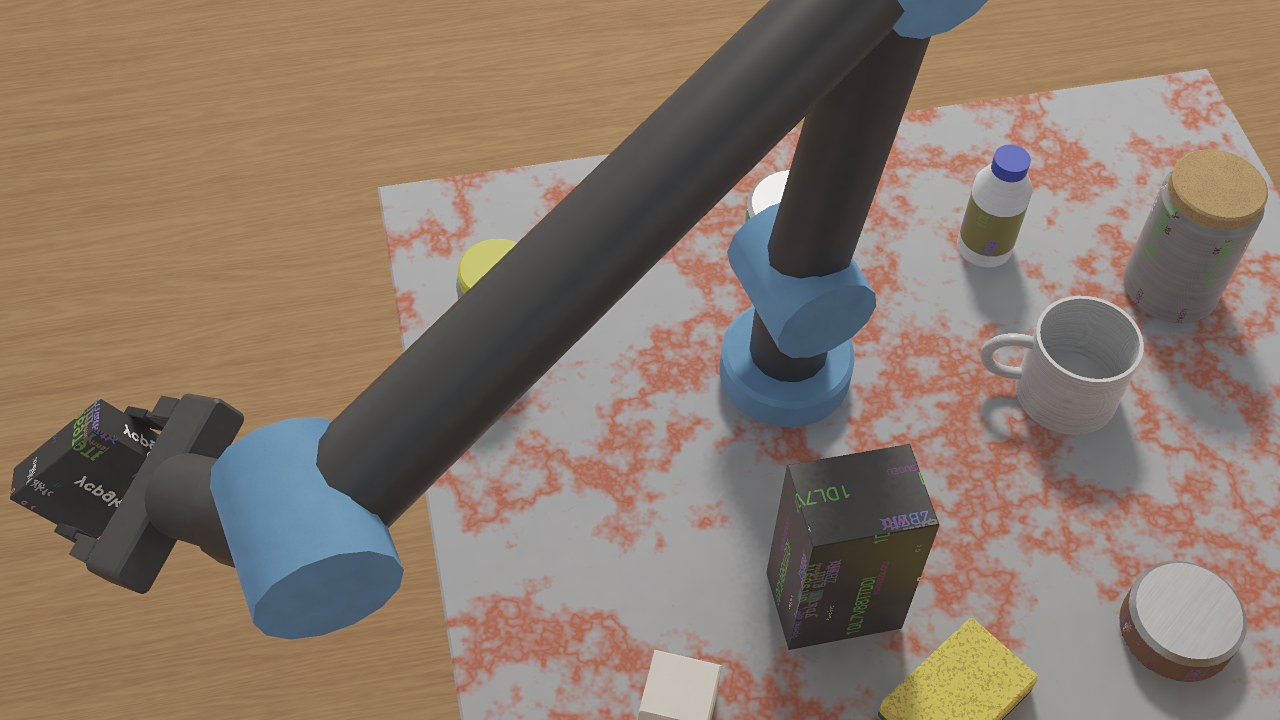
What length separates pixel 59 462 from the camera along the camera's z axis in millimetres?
1020

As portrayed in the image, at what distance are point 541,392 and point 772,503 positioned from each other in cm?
21.0

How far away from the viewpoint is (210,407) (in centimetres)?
97.4

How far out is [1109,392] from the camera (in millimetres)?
1236

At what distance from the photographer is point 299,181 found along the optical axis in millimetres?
2457

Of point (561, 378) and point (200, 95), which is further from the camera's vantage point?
point (200, 95)

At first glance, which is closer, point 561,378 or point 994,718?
point 994,718

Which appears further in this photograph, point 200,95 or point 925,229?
point 200,95

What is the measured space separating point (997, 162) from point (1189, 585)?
0.369 metres

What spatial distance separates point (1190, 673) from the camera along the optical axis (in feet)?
3.756

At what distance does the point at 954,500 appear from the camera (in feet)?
4.084

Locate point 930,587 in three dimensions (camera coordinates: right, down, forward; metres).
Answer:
(0.220, 0.172, 1.201)

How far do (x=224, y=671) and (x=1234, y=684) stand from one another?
50.19 inches

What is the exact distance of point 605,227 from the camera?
875mm

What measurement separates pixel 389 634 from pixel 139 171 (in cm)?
90.1

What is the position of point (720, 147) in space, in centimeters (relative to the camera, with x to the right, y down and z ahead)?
(4.5, -11.9, 89.2)

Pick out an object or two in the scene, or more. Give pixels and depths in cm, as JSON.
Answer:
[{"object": "sponge", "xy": [962, 681], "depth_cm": 113.1}, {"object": "box", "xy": [849, 545], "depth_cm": 104.7}]

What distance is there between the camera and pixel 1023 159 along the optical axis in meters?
1.300
